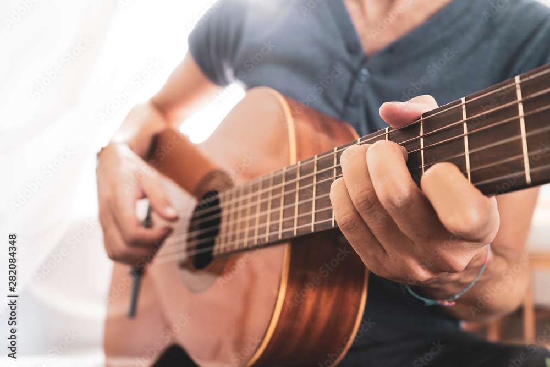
- Estimate depth: the beaded bracelet @ <455, 297>. Give it in centimeters. A rough figure will do.
- Somewhere near 34 cm.
